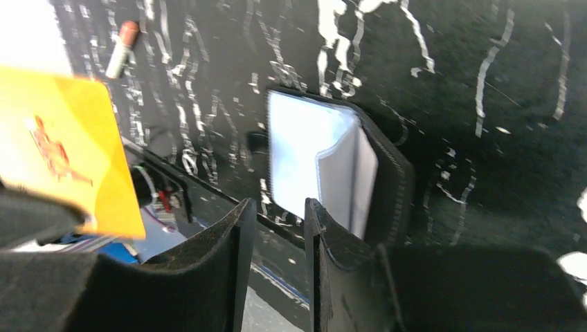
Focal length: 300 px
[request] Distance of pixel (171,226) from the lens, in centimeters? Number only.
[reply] 50.6
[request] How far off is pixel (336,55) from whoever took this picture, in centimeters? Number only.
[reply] 18.1
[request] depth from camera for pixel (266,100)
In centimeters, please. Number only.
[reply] 23.6
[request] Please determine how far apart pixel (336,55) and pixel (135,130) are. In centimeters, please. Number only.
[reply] 37.9
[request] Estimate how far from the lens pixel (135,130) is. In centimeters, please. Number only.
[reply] 45.1
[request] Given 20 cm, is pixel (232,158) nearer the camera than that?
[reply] No.
